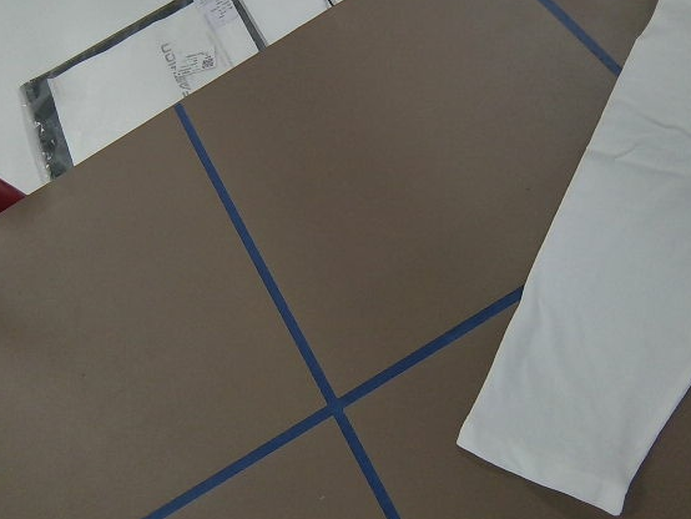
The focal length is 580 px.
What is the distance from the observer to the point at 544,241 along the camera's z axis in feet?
1.73

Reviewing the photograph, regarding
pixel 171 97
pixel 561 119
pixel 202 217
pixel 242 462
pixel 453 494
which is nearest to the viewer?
pixel 453 494

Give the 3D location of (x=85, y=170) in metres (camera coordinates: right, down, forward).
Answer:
(-0.300, -0.103, 0.669)

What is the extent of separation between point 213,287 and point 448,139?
0.914 ft

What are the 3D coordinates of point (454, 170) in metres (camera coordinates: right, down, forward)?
(0.107, -0.088, 0.569)

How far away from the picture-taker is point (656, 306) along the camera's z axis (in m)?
0.49

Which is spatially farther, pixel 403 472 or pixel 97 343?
pixel 97 343

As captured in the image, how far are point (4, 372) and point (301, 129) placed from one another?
0.40 metres

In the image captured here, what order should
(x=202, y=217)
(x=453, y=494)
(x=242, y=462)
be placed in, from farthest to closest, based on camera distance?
1. (x=202, y=217)
2. (x=242, y=462)
3. (x=453, y=494)

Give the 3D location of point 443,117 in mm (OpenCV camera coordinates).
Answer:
(100, -145, 592)

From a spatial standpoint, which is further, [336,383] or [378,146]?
[378,146]

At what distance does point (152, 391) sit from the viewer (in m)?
0.56

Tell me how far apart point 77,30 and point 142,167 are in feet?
1.15

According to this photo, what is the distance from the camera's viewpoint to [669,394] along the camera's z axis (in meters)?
0.46

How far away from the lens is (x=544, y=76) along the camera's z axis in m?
0.58

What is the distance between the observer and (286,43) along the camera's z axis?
670 millimetres

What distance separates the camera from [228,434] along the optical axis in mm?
529

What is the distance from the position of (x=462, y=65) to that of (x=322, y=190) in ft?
0.65

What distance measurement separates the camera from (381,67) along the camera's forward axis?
0.63 m

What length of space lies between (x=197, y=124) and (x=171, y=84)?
6.13 inches

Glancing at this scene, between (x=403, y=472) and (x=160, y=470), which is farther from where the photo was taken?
(x=160, y=470)

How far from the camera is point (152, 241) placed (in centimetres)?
61.6

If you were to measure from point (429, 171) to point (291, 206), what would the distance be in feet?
0.47
